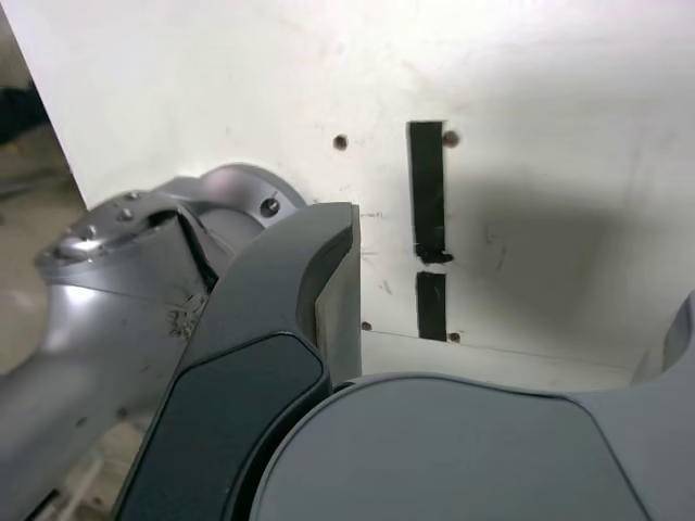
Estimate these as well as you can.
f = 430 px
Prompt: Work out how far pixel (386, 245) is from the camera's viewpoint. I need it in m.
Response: approx. 0.27 m

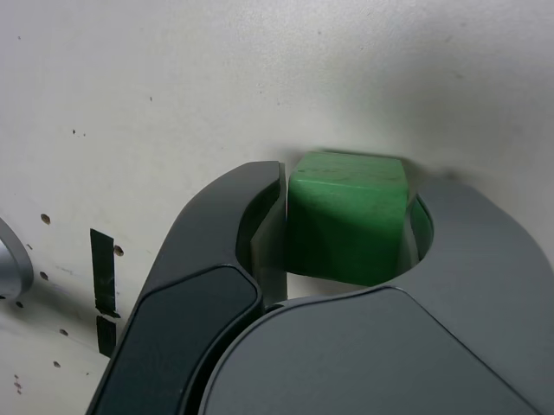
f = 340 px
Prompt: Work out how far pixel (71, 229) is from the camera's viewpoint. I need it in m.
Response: approx. 0.25 m

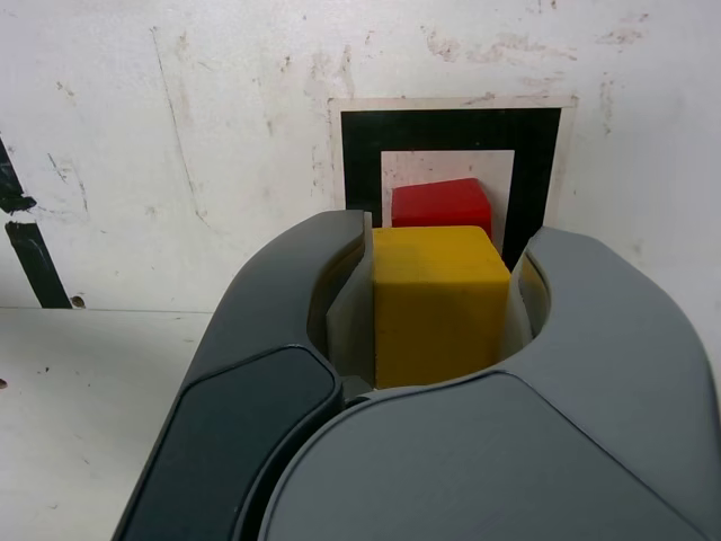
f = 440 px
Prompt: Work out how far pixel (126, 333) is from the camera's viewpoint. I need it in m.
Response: approx. 0.27 m

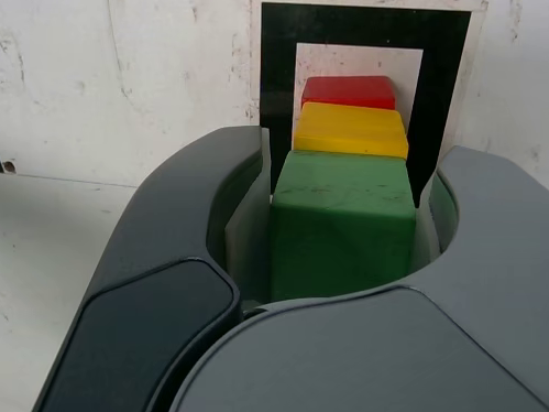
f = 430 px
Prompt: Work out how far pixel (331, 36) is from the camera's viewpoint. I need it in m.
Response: approx. 0.20 m

